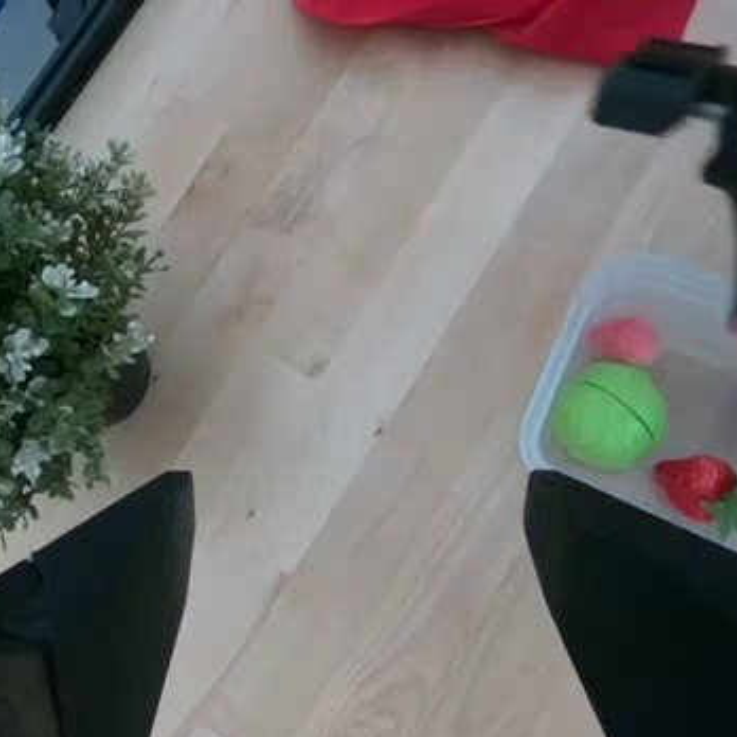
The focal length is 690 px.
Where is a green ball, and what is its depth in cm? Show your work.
Position in the image: (608, 416)
Edge pixels: (570, 454), (650, 381)
Size in the image = √((650 − 570)² + (454 − 381)²) = 108 px
True size ≈ 5.0 cm
Distance = focal length × true size ÷ size in the image = 690 × 5.0 ÷ 108 = 31.9 cm
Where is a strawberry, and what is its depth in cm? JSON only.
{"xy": [699, 479], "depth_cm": 31.5}
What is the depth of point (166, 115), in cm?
45.2
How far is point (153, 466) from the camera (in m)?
0.403
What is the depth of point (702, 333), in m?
0.354
